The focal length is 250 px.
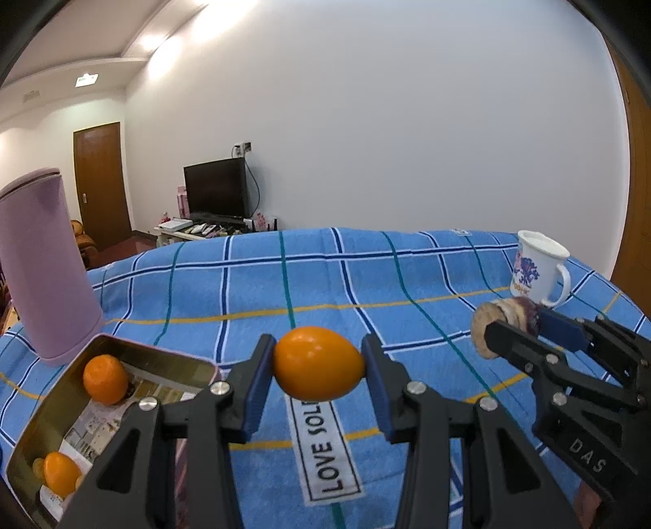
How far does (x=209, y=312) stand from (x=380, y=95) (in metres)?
1.335

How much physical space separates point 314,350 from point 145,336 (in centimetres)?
24.9

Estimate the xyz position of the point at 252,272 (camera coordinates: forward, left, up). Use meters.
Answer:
(0.310, 0.084, 0.007)

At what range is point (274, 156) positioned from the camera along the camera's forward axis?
1.497 metres

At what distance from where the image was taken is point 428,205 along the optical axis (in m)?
1.164

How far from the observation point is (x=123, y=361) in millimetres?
183

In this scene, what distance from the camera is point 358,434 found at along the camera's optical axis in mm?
150

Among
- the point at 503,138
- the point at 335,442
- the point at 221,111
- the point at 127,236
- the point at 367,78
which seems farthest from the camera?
the point at 127,236

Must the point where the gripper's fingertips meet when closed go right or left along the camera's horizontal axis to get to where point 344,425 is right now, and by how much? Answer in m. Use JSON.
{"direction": "right", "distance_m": 0.019}

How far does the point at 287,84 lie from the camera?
1222 millimetres

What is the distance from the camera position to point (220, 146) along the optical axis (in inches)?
66.40

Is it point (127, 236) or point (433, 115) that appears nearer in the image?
point (433, 115)

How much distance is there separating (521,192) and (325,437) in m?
1.333

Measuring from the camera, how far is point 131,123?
233.3 cm

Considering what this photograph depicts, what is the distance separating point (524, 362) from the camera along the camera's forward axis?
8.5 cm

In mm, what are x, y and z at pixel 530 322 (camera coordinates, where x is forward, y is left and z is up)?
(106, -126, -26)

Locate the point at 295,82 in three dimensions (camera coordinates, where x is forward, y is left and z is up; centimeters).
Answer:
(119.7, 14.3, 122.1)

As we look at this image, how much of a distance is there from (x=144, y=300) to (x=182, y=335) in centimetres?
10.0

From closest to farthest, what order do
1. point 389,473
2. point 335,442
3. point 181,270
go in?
1. point 389,473
2. point 335,442
3. point 181,270

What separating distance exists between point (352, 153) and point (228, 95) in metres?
1.164

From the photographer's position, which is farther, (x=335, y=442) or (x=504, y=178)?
(x=504, y=178)

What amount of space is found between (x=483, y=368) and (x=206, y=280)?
1.080ft

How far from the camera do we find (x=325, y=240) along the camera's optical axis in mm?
345

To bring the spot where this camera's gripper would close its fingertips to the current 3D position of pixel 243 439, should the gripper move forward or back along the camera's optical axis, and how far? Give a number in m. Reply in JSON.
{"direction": "back", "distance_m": 0.067}

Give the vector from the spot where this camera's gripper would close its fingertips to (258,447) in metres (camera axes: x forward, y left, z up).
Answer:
(0.009, 0.041, -0.082)

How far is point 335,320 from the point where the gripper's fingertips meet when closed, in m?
0.141

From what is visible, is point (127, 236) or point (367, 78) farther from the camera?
point (127, 236)
